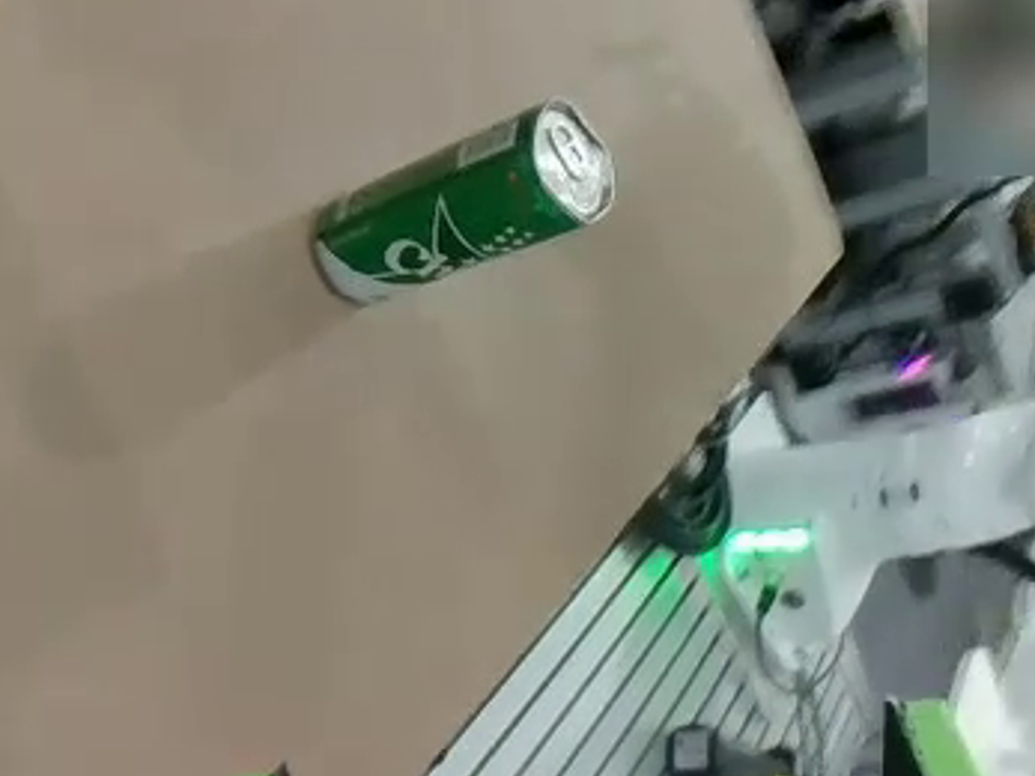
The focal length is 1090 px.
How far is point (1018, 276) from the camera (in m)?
2.348
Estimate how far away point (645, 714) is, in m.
0.842
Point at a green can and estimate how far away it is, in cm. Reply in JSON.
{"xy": [535, 177], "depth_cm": 40.4}
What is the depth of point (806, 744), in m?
1.031
